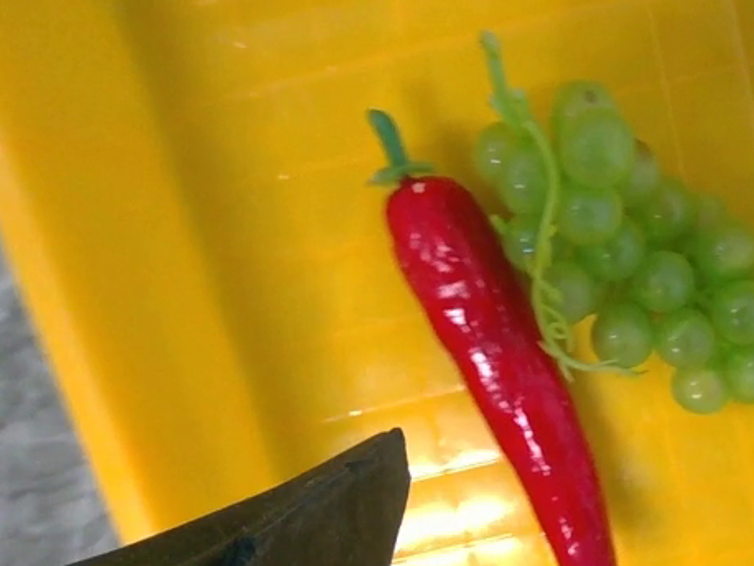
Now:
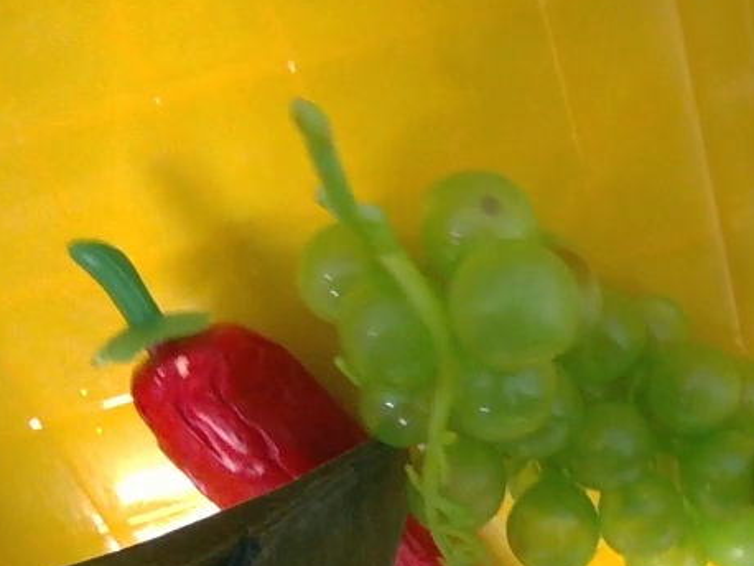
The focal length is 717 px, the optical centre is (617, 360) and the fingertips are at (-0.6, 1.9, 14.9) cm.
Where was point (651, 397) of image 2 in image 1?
[696, 257]
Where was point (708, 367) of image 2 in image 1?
[735, 232]
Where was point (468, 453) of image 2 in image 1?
[570, 266]
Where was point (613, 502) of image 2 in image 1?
[664, 324]
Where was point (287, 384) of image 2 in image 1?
[475, 216]
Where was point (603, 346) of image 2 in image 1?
[663, 208]
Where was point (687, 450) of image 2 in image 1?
[718, 290]
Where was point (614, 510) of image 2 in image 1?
[665, 330]
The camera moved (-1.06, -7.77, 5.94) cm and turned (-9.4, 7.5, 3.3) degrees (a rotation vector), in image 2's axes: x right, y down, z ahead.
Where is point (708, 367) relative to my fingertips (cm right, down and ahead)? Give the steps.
Match in image 1: (735, 232)
Lens distortion: small
With the camera's turn undone = (735, 232) rotated by (9.4, -7.5, -3.3) degrees = (632, 104)
Parallax in y = 104 - 367 = -263 px
Pixels from centre = 104 - 360 = -256 px
Depth = (focal length * move down - pixels from centre * move ahead) / parallax = (717 * (-7.77) - (-256) * 5.94) / (-263) = (-5571.09 - (-1520.64)) / (-263) = -4050.45 / (-263) = 15.4 cm
Right of the camera = (x - centre x) * depth / focal length = (708 - 617) * 15.4 / 717 = 2.0 cm
Down from the camera = (y - centre y) * depth / focal length = (367 - 360) * 15.4 / 717 = 0.2 cm
From the fingertips = (right, down, depth) - fingertips = (2.0, 0.2, 15.4) - (-0.6, 1.9, 14.9) = (2.6, -1.7, 0.5) cm
If I closed now, would that point be between the fingertips? no
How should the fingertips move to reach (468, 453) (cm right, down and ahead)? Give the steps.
Match in image 1: (570, 266)
Lens distortion: small
With the camera's turn undone = (570, 266) rotated by (9.4, -7.5, -3.3) degrees = (462, 145)
Parallax in y = 145 - 453 = -308 px
Pixels from centre = 145 - 360 = -215 px
Depth = (focal length * move down - pixels from centre * move ahead) / parallax = (717 * (-7.77) - (-215) * 5.94) / (-308) = (-5571.09 - (-1277.1)) / (-308) = -4293.99 / (-308) = 13.9 cm
Right of the camera = (x - centre x) * depth / focal length = (468 - 617) * 13.9 / 717 = -2.9 cm
Down from the camera = (y - centre y) * depth / focal length = (453 - 360) * 13.9 / 717 = 1.8 cm
From the fingertips = (right, down, depth) - fingertips = (-2.9, 1.8, 13.9) - (-0.6, 1.9, 14.9) = (-2.3, -0.1, -1.0) cm
If I closed now, would that point be between the fingertips? maybe
